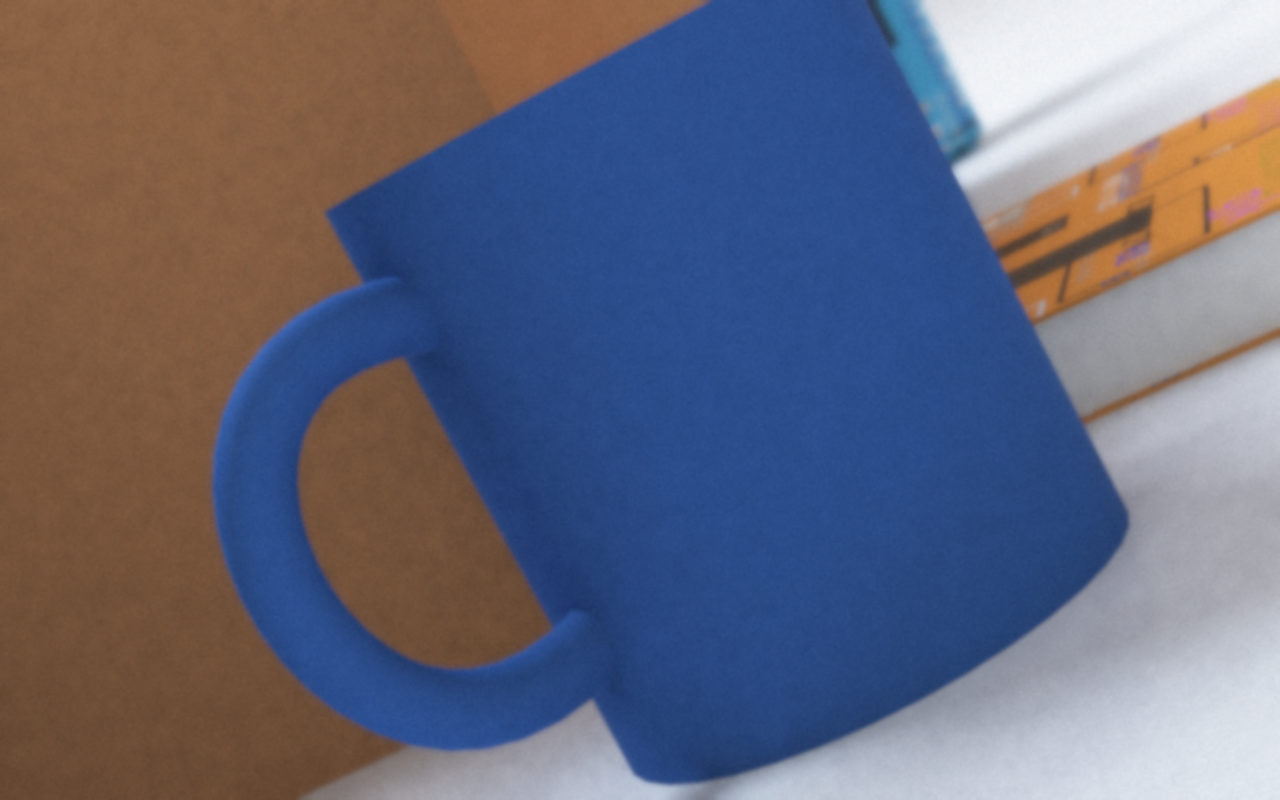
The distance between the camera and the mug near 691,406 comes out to 27.0 cm.
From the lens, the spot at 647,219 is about 26.7 cm away.
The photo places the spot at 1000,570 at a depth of 27.7 cm.
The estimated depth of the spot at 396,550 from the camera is 38.3 cm.
